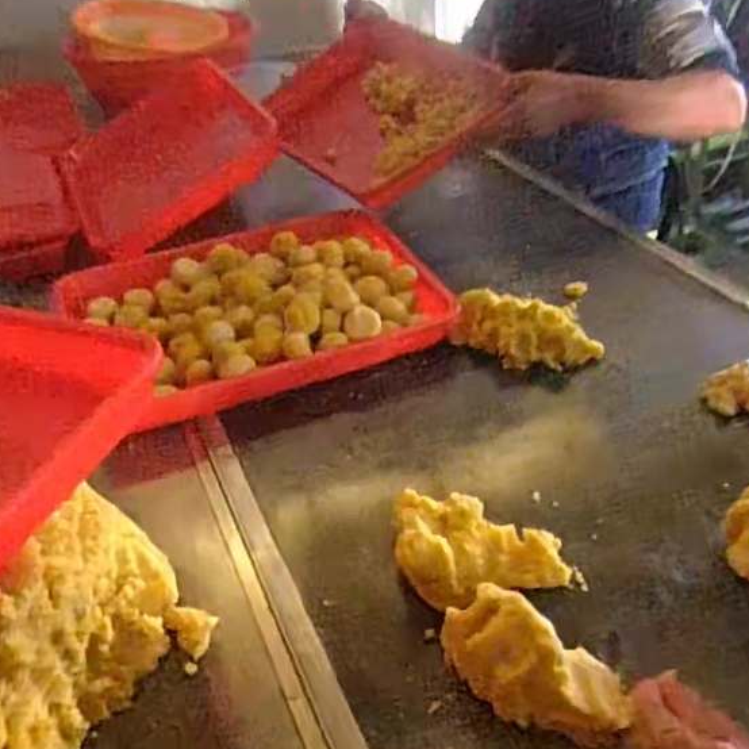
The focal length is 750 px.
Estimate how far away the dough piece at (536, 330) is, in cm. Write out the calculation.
Edges: (450, 327), (604, 351)
Real size ≈ 16.3 cm
Size in pixels = √((604 - 450)² + (351 - 327)²) = 156 px
Distance = focal length · real size / size in pixels = 750 · 16.3 / 156 = 78.4 cm
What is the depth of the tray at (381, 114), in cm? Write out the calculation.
Edges: (313, 173), (453, 44)
Real size ≈ 27.0 cm
Size in pixels = √((453 - 313)² + (173 - 44)²) = 190 px
Distance = focal length · real size / size in pixels = 750 · 27.0 / 190 = 106.6 cm
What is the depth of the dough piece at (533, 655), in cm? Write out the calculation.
Edges: (448, 608), (609, 743)
Real size ≈ 13.4 cm
Size in pixels = √((609 - 448)² + (743 - 608)²) = 210 px
Distance = focal length · real size / size in pixels = 750 · 13.4 / 210 = 47.9 cm
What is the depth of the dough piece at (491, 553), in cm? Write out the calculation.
Edges: (398, 571), (577, 571)
Real size ≈ 13.7 cm
Size in pixels = 577 - 398 = 179 px
Distance = focal length · real size / size in pixels = 750 · 13.7 / 179 = 57.4 cm
